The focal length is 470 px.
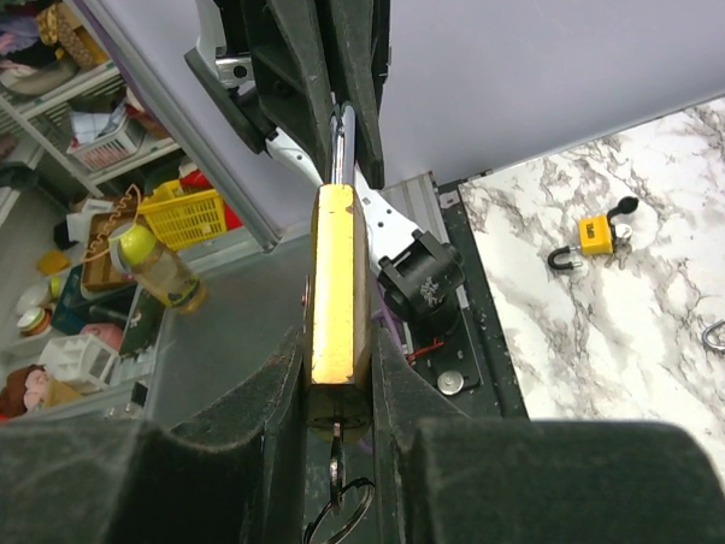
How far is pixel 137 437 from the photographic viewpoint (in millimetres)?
34

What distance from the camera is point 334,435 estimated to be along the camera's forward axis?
4.22 inches

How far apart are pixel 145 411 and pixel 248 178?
0.39 meters

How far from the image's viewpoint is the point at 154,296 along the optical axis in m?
0.83

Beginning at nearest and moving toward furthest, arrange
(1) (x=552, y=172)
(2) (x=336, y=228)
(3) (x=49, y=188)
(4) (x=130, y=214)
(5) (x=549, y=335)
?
(2) (x=336, y=228)
(5) (x=549, y=335)
(1) (x=552, y=172)
(4) (x=130, y=214)
(3) (x=49, y=188)

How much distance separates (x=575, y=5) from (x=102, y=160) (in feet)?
7.02

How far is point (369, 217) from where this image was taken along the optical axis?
504 mm

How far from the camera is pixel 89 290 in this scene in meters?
1.98

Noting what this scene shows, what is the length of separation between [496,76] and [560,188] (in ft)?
0.60

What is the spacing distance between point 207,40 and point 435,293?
319mm

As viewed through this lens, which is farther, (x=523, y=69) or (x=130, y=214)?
(x=130, y=214)

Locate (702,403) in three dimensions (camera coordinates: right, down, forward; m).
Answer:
(0.322, 0.125, 0.441)

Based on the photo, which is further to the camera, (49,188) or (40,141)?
(49,188)

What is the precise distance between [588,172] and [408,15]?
32.6cm

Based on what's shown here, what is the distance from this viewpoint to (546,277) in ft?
1.93

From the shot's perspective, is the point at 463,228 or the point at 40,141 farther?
the point at 40,141

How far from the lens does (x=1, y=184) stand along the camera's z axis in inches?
80.39

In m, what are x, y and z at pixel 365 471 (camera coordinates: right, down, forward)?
(0.003, 0.221, 0.521)

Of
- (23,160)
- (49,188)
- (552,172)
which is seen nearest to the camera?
(552,172)

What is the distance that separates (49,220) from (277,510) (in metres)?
2.98

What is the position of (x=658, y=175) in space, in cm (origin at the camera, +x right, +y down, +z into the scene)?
(38.9, -12.8, 61.7)

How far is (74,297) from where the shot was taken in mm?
2025

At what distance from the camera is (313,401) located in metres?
0.11
